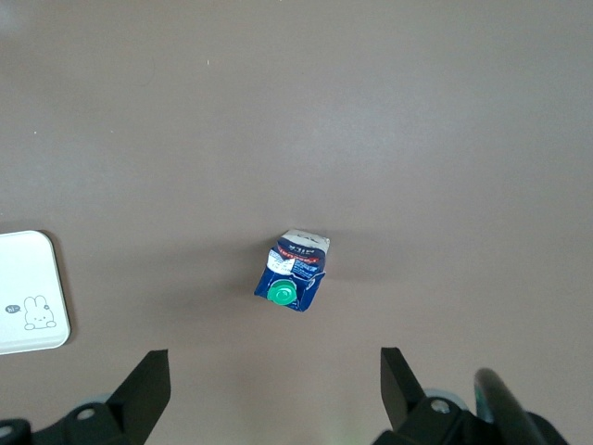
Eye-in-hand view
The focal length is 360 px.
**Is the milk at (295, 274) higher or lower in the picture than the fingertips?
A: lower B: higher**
B

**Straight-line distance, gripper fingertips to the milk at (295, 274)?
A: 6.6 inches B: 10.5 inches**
B

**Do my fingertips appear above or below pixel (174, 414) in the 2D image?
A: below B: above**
B

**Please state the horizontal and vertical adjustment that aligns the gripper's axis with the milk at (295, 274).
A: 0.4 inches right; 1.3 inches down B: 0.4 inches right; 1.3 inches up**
A

